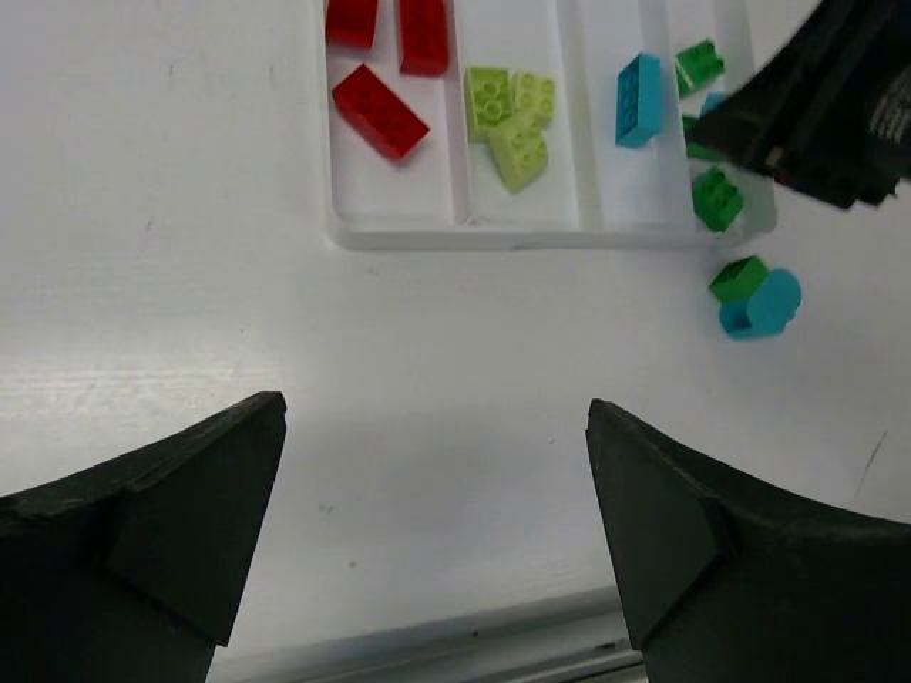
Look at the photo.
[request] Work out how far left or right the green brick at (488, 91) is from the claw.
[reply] Estimate: 1 in to the right.
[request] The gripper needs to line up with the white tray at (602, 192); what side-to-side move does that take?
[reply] Something like 5 in to the right.
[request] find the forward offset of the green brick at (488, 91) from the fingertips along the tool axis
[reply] 13 in in the pointing direction.
